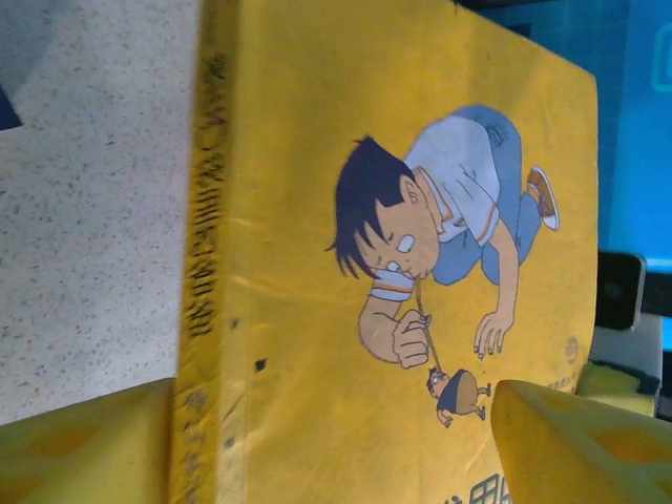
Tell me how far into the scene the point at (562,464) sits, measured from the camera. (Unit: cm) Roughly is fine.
Estimated at 6 centimeters.
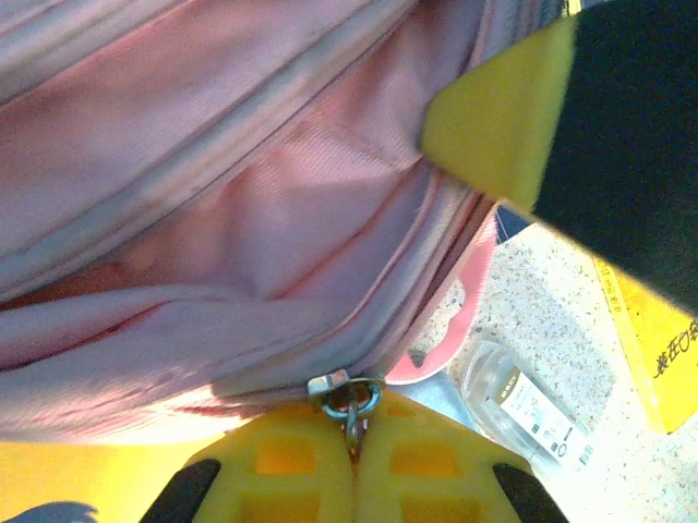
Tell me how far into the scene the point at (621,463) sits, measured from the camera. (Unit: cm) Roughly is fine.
Estimated at 32 centimeters.
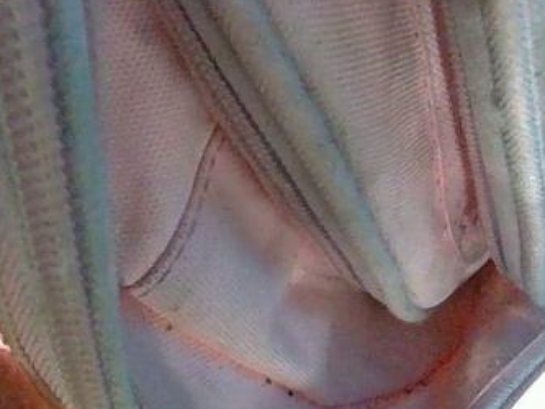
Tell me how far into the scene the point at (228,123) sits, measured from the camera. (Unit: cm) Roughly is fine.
Estimated at 9 centimeters.
